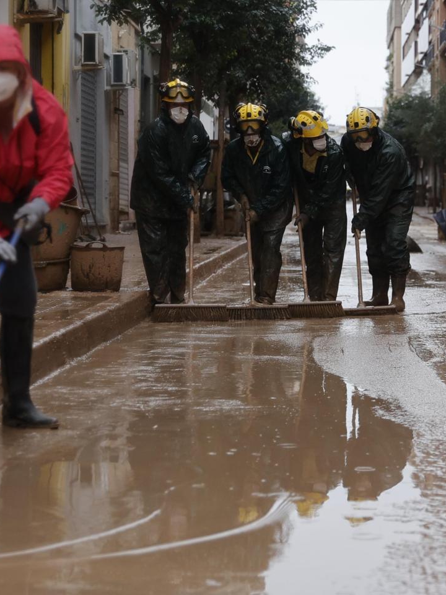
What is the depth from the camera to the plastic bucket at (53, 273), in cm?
1015.6
